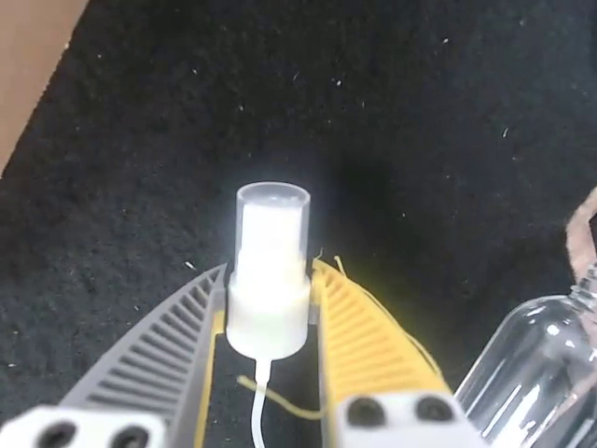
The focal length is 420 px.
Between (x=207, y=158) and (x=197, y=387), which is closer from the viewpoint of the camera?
(x=197, y=387)

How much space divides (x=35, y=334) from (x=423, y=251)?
147mm

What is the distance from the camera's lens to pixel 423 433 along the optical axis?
0.072 m

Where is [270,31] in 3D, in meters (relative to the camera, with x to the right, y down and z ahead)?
(-0.005, -0.060, 0.136)

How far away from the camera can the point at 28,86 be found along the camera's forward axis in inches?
5.12

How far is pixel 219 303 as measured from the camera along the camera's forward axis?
0.374 feet

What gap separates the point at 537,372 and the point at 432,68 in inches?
4.31

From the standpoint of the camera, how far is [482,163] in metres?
0.144

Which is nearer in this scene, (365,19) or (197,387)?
(197,387)

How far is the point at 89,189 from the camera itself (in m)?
0.148

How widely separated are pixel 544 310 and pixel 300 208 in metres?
0.099

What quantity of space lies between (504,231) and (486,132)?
3.5 cm

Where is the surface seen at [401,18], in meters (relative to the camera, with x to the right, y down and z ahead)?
(0.036, -0.064, 0.135)

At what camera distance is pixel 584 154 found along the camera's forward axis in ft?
0.468

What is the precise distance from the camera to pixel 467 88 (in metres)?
0.139

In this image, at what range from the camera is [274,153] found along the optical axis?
14.4 cm

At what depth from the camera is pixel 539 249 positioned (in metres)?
0.150

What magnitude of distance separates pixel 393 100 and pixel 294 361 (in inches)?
3.97

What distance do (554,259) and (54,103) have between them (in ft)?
0.592

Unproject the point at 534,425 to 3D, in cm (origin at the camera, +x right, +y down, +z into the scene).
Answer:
(8.7, 7.2, 15.0)

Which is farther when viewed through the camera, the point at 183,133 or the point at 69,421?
the point at 183,133
